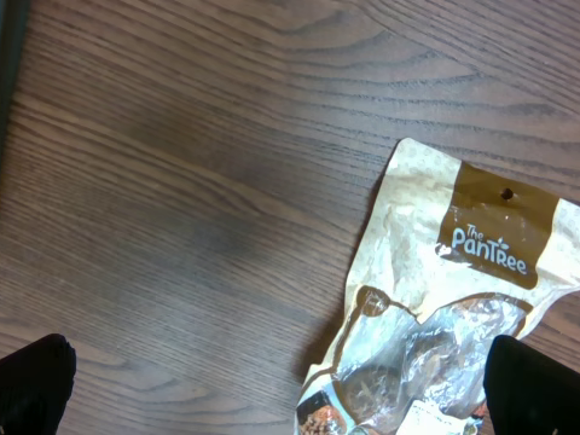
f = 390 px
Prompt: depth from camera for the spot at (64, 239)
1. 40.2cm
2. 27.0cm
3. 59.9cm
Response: 2. 27.0cm

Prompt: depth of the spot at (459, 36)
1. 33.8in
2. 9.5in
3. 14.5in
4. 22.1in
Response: 2. 9.5in

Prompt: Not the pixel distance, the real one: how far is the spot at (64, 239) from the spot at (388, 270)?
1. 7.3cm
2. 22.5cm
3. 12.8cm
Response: 2. 22.5cm

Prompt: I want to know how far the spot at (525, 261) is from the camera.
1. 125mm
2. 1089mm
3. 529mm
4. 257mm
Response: 4. 257mm

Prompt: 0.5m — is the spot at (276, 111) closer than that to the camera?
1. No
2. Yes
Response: 2. Yes

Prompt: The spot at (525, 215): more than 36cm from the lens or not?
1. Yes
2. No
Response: 2. No

